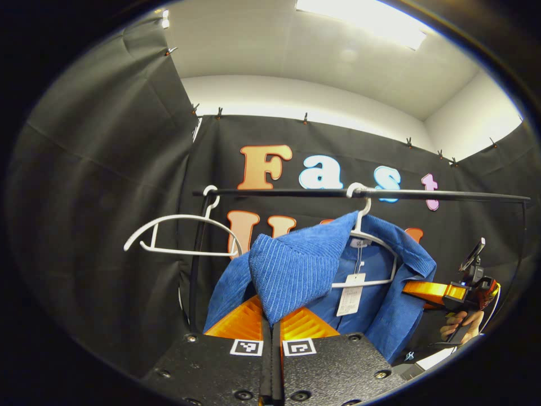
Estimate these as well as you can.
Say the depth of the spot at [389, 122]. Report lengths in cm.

162

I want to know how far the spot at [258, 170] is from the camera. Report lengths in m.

0.89

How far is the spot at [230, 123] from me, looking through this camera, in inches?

40

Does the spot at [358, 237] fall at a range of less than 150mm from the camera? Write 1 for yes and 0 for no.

0

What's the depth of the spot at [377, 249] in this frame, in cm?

26

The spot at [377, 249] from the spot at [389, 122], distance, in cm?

221

